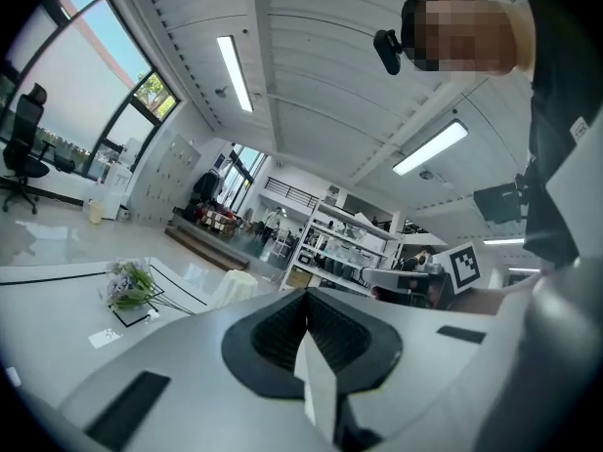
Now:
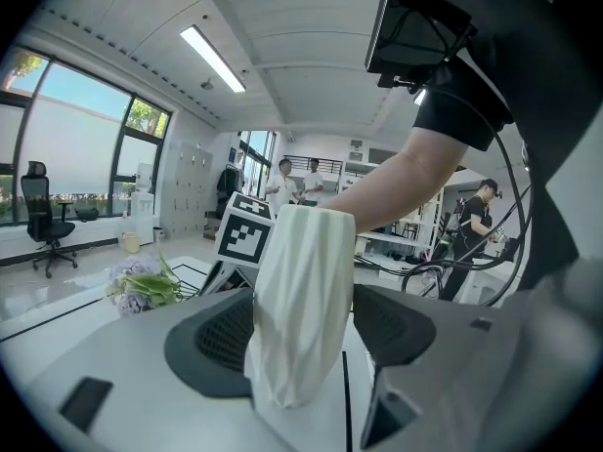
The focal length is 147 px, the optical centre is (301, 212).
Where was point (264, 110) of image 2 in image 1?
[262, 133]
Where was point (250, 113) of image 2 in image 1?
[249, 131]
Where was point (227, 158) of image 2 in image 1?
[213, 163]
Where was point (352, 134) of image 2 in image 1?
[333, 179]
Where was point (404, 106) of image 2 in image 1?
[383, 169]
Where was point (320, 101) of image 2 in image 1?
[314, 142]
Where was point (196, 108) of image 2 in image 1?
[203, 107]
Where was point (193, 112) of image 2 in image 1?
[199, 109]
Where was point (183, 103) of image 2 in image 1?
[193, 97]
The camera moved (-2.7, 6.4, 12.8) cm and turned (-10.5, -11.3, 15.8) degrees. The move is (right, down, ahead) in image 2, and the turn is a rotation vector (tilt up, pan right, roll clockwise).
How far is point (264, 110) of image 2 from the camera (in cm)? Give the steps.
Match in image 1: (262, 133)
Lens distortion: too large to triangulate
Depth by eye ≈ 267.0 cm
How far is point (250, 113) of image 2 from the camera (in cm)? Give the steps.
Match in image 1: (249, 131)
Lens distortion: too large to triangulate
Depth by eye ≈ 280.9 cm
